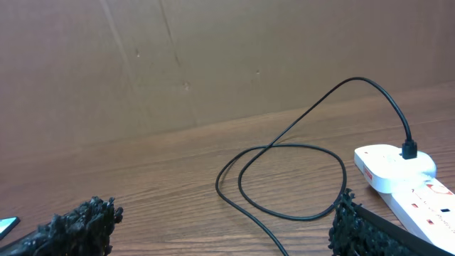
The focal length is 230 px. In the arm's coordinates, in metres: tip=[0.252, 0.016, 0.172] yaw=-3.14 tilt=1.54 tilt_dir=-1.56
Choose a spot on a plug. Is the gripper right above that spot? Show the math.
Plug: at (409, 145)
Where the gripper would land: below the picture
Error right in the picture ≈ 0.194 m
Error up in the picture ≈ 0.163 m
Picture right, in the arm's axes = (cos(yaw), sin(yaw)) = (cos(-3.14), sin(-3.14)) = (-1.000, -0.002)
Picture up, in the arm's axes = (-sin(yaw), cos(yaw)) = (0.002, -1.000)
Move = error right · picture right + error up · picture up = 0.194 · (-1.000, -0.002) + 0.163 · (0.002, -1.000) = (-0.194, -0.163) m
Target = tip + move = (0.252, 0.016) + (-0.194, -0.163) = (0.058, -0.147) m
Length of the move = √((-0.194)² + (-0.163)²) = 0.253 m
Lined up (within 0.02 m)? 0.253 ≥ 0.02, so no
